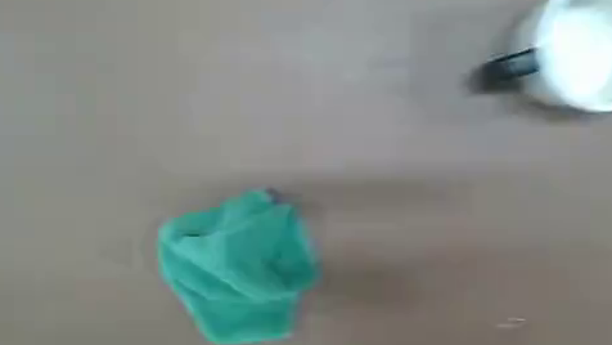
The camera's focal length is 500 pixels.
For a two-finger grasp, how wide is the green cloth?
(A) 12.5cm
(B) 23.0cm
A
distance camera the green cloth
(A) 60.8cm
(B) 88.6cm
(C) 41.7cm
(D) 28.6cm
C
